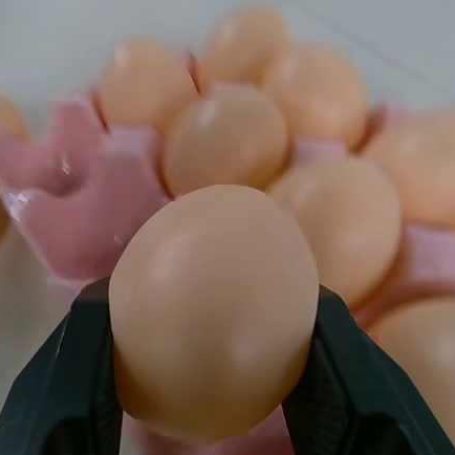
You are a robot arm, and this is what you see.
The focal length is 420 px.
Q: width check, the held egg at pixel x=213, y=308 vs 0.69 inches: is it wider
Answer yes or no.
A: Yes
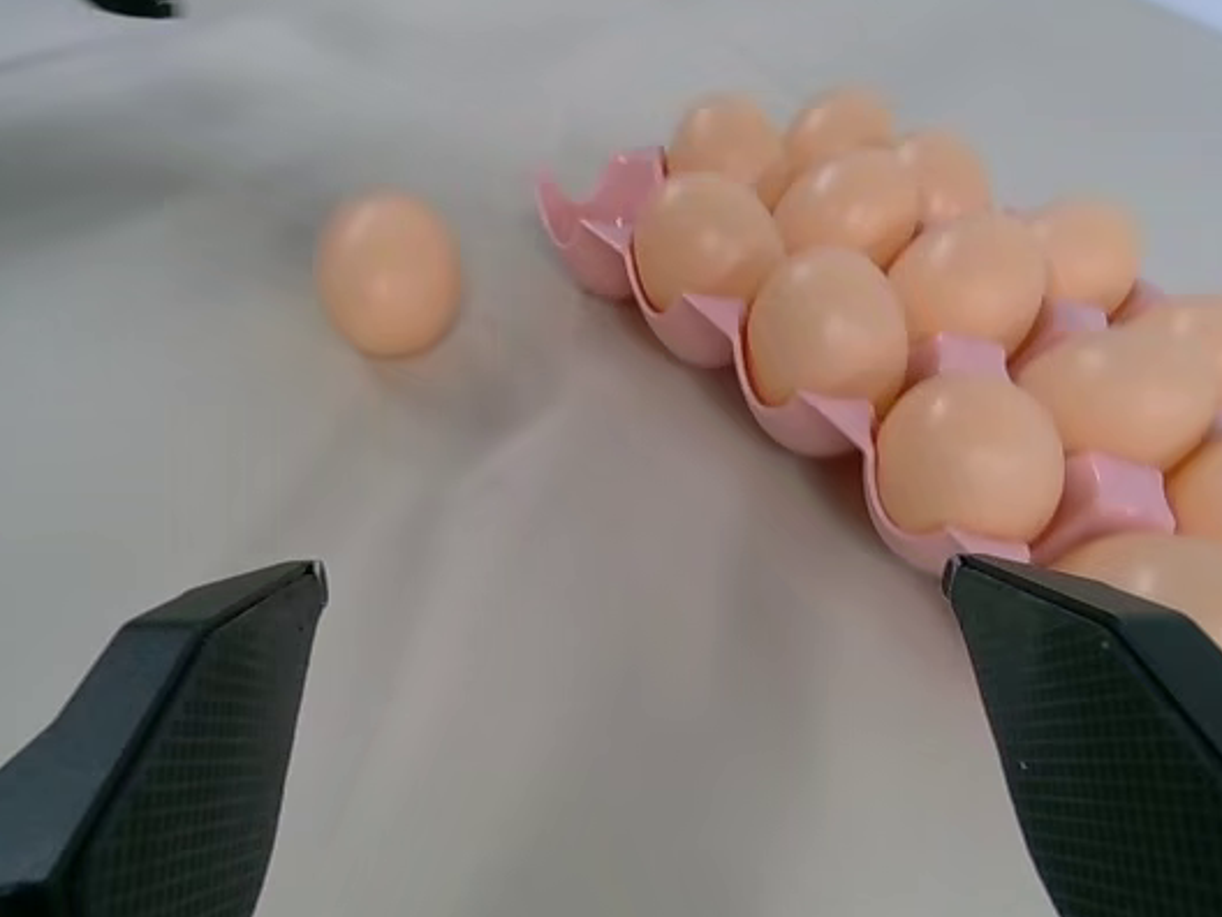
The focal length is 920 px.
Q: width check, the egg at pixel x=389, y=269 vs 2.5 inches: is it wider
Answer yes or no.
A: No
